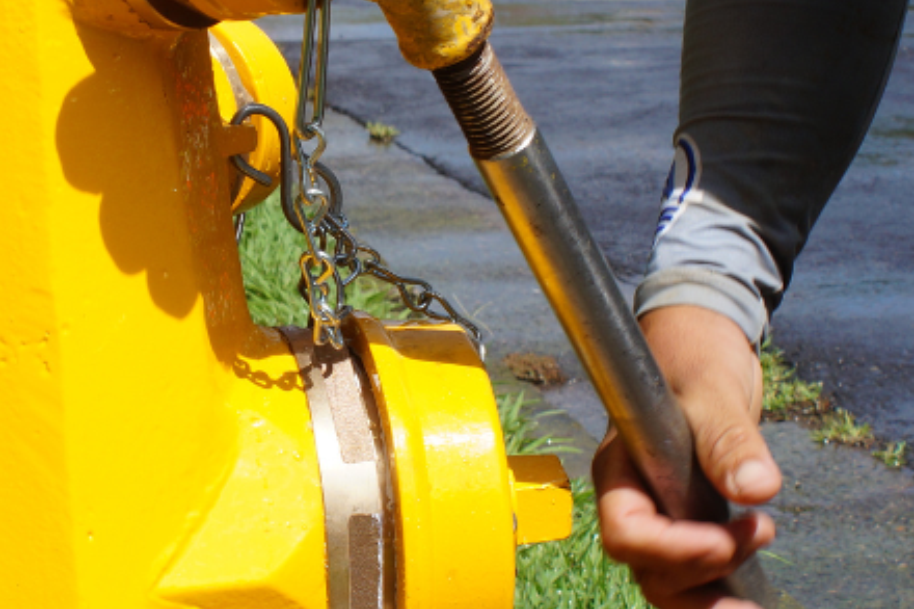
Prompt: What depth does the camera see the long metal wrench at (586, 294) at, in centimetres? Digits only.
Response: 105.2

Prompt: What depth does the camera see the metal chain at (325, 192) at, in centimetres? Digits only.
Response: 111.2

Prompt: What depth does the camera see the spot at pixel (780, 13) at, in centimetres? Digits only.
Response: 132.9

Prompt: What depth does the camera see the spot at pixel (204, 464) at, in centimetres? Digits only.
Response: 110.9

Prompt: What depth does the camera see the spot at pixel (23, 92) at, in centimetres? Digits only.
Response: 106.1

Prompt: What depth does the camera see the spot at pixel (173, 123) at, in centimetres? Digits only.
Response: 111.5

